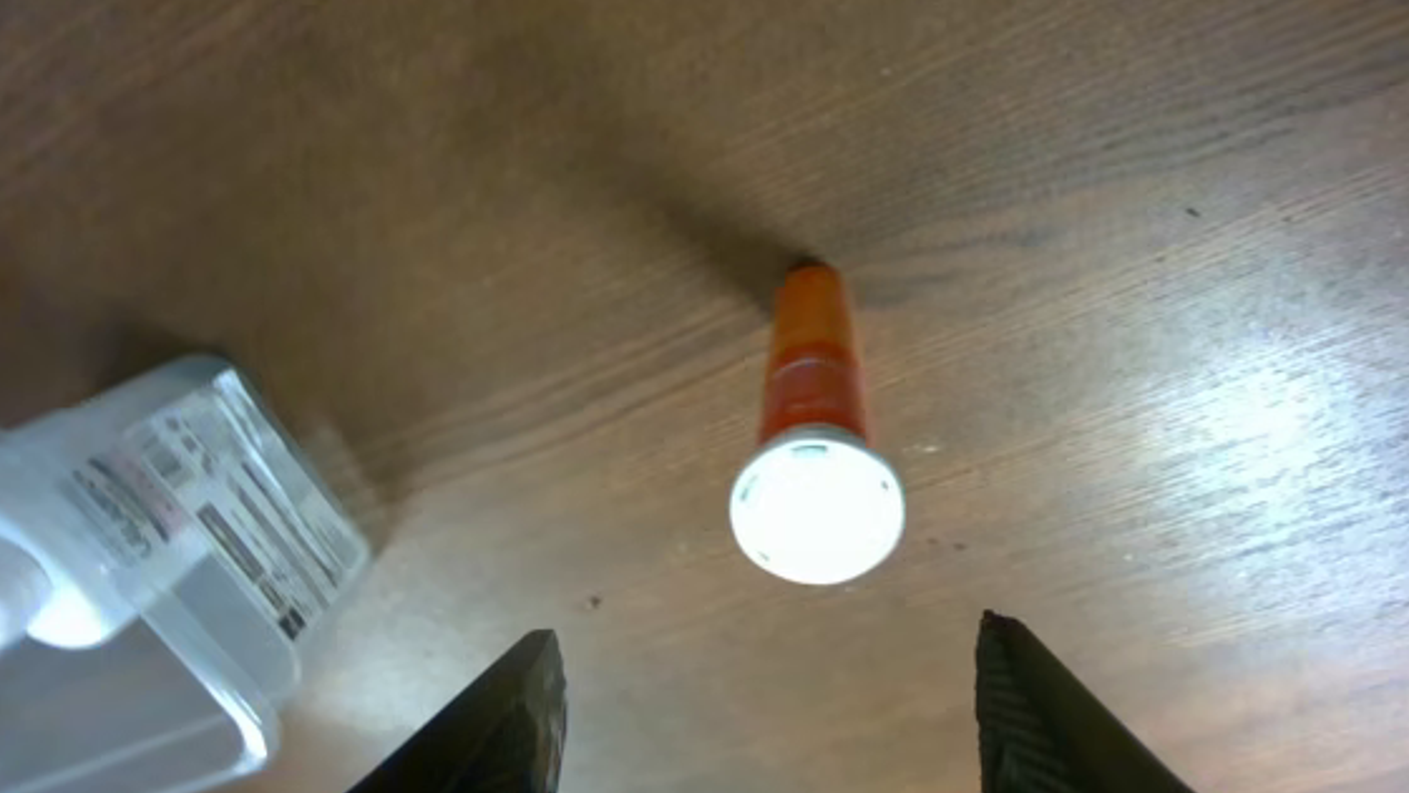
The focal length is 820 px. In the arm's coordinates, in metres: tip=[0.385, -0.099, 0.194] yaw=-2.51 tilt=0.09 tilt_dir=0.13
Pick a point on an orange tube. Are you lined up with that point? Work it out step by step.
Orange tube: pixel (813, 368)
Going straight down, the gripper lands at: (785, 254)
Error right in the image ≈ 0.010 m
Error up in the image ≈ -0.005 m
Image right, in the arm's axes = (cos(yaw), sin(yaw)) = (cos(-2.51), sin(-2.51)) = (-0.807, -0.590)
Image up, in the arm's axes = (-sin(yaw), cos(yaw)) = (0.590, -0.807)
Move = error right · image right + error up · image up = 0.010 · (-0.807, -0.590) + (-0.005) · (0.590, -0.807) = (-0.011, -0.002) m
New position = tip + move = (0.385, -0.099) + (-0.011, -0.002) = (0.374, -0.101) m
Distance to move = √((-0.011)² + (-0.002)²) = 0.011 m
Lined up (within 0.02 m)? 0.011 < 0.02, so yes
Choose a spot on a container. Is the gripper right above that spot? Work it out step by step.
Container: pixel (154, 555)
Going straight down, the gripper lands at: (785, 254)
Error right in the image ≈ -0.195 m
Error up in the image ≈ -0.082 m
Image right, in the arm's axes = (cos(yaw), sin(yaw)) = (cos(-2.51), sin(-2.51)) = (-0.807, -0.590)
Image up, in the arm's axes = (-sin(yaw), cos(yaw)) = (0.590, -0.807)
Move = error right · image right + error up · image up = -0.195 · (-0.807, -0.590) + (-0.082) · (0.590, -0.807) = (0.109, 0.181) m
New position = tip + move = (0.385, -0.099) + (0.109, 0.181) = (0.494, 0.082) m
Distance to move = √(0.109² + 0.181²) = 0.211 m
Lined up (within 0.02 m)? 0.211 ≥ 0.02, so no
